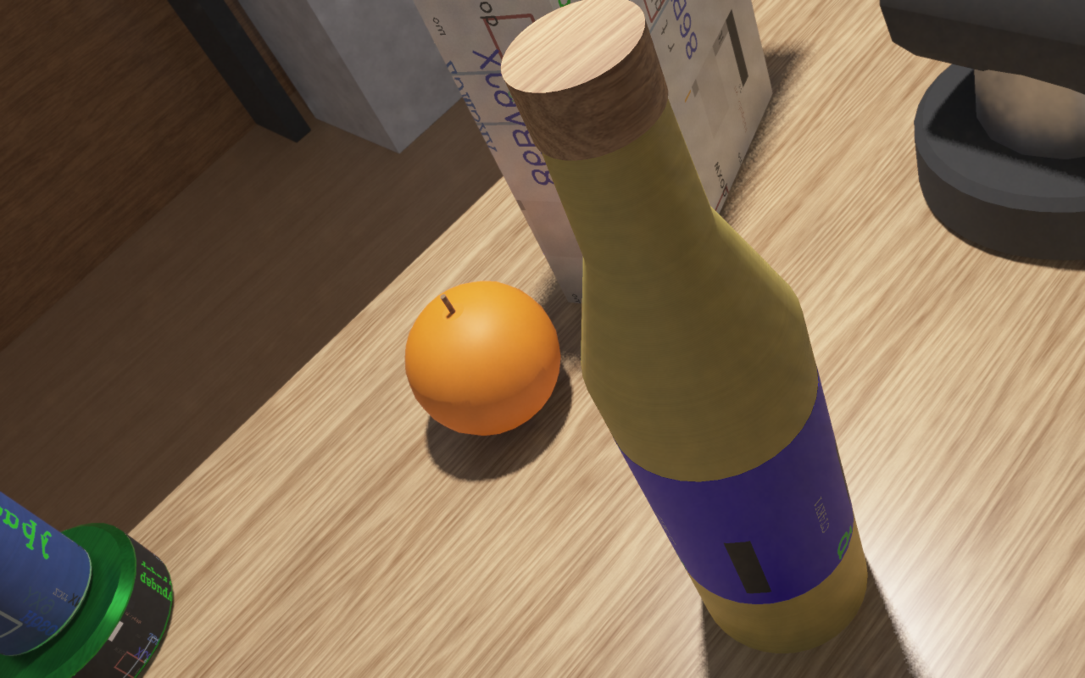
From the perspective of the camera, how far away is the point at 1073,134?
1.208 feet

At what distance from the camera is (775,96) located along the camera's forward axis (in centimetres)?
52.3

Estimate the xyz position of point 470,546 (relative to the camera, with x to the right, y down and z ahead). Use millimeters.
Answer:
(-31, 88, 406)

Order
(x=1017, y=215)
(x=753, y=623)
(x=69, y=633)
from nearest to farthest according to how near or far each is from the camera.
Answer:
(x=753, y=623) → (x=1017, y=215) → (x=69, y=633)

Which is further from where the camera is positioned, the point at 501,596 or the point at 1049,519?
the point at 501,596

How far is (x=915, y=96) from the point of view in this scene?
19.03 inches

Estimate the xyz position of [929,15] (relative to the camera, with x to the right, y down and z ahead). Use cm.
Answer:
(14.5, -12.1, 35.8)

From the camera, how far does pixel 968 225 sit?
0.403 meters

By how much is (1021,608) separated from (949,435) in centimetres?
7.1

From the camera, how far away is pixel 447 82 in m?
2.440

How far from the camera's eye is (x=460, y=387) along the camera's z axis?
398mm

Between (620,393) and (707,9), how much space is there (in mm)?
268

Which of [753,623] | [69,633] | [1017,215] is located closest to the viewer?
[753,623]

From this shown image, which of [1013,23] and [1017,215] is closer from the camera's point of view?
[1013,23]

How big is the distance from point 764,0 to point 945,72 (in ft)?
0.591

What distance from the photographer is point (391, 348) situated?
1.658ft

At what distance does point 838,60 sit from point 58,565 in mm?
459

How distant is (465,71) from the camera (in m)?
0.376

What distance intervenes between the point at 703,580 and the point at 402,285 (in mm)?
286

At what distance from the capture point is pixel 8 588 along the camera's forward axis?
38.5cm

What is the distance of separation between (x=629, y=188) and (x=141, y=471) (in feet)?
6.645

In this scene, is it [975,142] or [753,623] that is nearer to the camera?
[753,623]

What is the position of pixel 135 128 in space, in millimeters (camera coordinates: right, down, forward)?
(-1096, -567, 2569)
